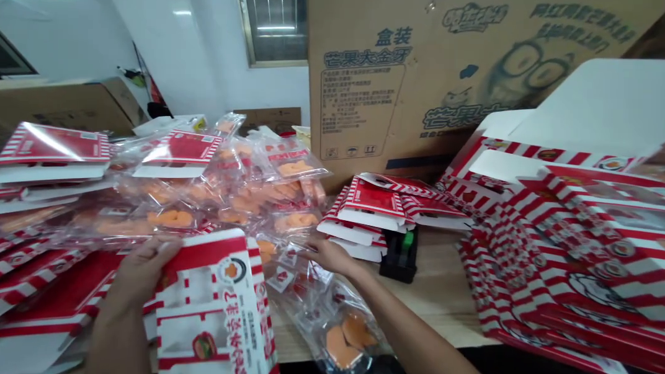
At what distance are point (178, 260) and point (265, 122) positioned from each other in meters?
1.938

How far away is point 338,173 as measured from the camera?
62.3 cm

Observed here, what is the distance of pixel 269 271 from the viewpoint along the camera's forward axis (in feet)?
1.287

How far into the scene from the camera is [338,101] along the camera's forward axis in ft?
1.482

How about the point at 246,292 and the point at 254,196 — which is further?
the point at 254,196

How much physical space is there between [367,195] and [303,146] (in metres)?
0.256

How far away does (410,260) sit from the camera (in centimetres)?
43.9

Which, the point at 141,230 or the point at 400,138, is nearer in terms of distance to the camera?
the point at 141,230

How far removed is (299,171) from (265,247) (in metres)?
0.254

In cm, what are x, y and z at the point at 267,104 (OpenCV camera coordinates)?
(-60.7, -103.3, 172.3)

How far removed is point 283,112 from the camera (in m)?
1.907

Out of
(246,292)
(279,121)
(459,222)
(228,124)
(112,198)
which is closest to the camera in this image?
(246,292)

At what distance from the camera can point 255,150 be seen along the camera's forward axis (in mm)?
521

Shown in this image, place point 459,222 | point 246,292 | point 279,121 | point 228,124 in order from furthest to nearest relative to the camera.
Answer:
1. point 279,121
2. point 228,124
3. point 459,222
4. point 246,292

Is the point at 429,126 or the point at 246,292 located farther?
the point at 429,126

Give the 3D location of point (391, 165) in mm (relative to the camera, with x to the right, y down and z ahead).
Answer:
(180, -91, 670)

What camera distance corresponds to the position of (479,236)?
1.670 feet

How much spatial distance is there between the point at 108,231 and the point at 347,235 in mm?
471

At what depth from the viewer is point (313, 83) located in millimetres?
410

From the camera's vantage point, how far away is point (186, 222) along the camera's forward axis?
36.9 cm

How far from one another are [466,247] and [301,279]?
1.291 feet

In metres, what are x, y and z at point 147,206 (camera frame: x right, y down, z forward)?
(-0.387, 0.057, 0.345)

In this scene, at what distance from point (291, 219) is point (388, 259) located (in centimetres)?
24.7
